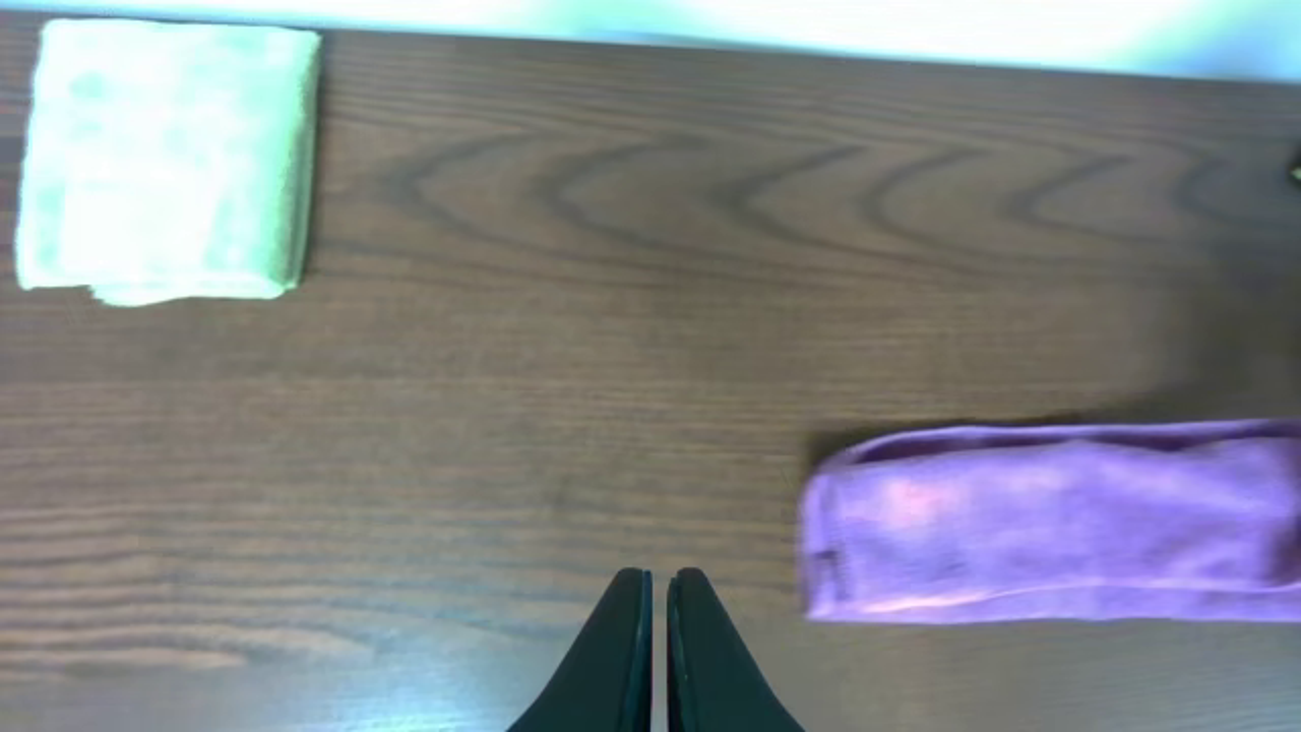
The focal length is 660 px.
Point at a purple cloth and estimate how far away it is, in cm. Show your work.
Pixel: (978, 525)
Edges: (1050, 427), (1051, 616)
Size in pixels = √((1051 - 1050)² + (616 - 427)²) = 189 px
Actual size ≈ 11.4 cm
Distance = focal length · actual size / size in pixels = 660 · 11.4 / 189 = 39.8 cm
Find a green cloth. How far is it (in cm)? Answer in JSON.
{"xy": [165, 196], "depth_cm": 31.8}
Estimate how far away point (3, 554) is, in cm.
31.7
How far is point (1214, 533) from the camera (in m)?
0.410
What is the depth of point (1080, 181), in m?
0.453
